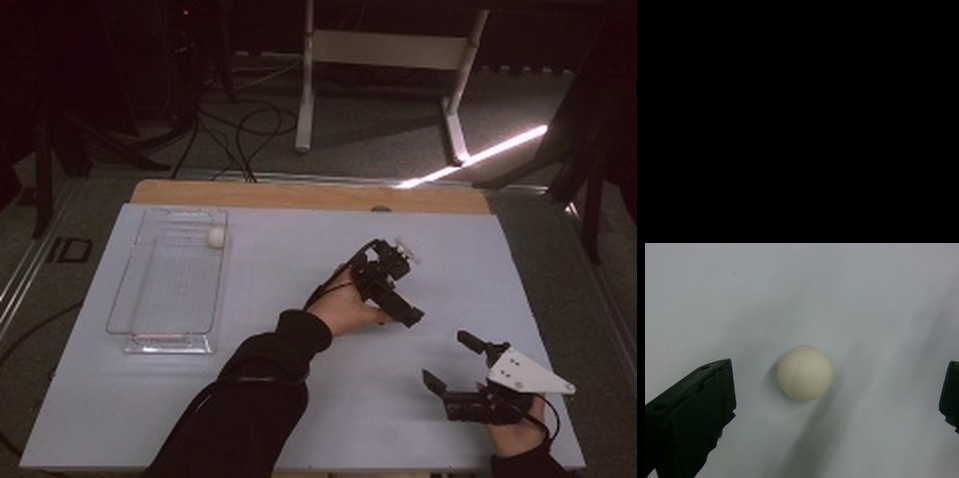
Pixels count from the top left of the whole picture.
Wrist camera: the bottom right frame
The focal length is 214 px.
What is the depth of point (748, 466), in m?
0.150
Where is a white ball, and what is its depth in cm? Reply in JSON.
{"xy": [804, 373], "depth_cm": 13.8}
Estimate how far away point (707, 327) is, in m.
0.181
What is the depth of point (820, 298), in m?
0.203
